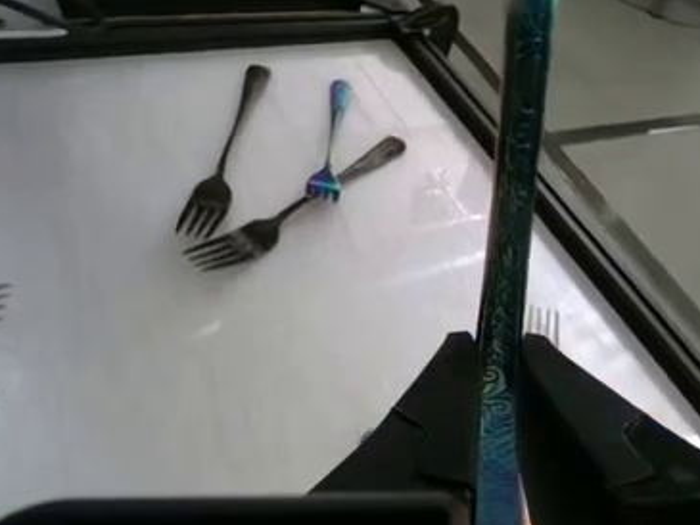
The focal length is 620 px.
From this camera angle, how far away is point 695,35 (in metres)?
2.90

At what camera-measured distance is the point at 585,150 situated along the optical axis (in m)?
2.06

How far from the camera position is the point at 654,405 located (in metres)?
0.38

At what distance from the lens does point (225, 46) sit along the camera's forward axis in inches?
21.22

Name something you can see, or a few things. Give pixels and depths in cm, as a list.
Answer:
- blue-teal handle (520, 152): 9.1 cm

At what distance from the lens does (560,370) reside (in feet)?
0.29

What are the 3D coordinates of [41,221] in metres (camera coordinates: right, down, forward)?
(-0.175, -0.024, 0.393)

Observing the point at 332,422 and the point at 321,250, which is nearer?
the point at 332,422

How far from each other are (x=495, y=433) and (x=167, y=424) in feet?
0.85

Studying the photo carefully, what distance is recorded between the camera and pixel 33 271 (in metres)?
0.37

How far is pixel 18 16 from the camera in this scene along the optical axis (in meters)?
0.48

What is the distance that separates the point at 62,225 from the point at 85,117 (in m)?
0.10

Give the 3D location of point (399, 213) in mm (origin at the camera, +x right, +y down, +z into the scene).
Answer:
(37, -35, 451)

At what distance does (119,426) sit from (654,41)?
3097 mm

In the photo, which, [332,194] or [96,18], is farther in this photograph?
[96,18]

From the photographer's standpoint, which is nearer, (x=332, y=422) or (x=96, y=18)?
(x=332, y=422)

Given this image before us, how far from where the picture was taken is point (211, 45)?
534 millimetres

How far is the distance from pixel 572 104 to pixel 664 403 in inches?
81.68
